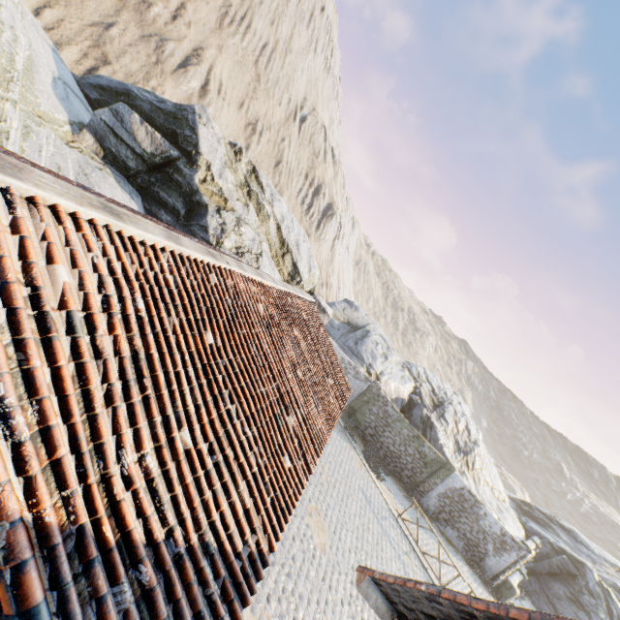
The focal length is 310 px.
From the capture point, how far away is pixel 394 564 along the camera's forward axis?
38.9 ft

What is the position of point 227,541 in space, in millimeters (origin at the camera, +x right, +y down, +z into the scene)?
(-821, 2291, 3074)

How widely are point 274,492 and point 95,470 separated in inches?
106

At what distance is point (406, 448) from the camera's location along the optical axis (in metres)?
19.5

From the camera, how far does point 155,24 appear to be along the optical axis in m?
28.2

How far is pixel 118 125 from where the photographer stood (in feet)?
44.3

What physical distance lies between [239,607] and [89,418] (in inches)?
88.4

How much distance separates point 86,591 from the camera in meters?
1.91

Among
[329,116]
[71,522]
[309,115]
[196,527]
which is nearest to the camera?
[71,522]

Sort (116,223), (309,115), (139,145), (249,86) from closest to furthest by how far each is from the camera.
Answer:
(116,223) < (139,145) < (249,86) < (309,115)

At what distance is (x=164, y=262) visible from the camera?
4250mm

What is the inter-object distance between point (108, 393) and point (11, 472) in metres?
0.81

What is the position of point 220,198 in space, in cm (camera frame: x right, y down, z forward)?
(-449, -561, 1554)

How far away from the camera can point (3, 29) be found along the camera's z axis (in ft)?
32.3

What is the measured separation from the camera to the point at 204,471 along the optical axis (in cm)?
328

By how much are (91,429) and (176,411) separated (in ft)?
3.05

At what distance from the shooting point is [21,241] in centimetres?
243

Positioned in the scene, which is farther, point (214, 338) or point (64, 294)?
point (214, 338)

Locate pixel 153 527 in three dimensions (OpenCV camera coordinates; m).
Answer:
(-1.22, 1.70, 2.43)

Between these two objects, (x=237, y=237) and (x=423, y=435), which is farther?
(x=423, y=435)

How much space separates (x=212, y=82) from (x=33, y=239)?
38.3 metres

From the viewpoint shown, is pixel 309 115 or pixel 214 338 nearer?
pixel 214 338

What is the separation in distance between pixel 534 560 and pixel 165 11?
57952mm
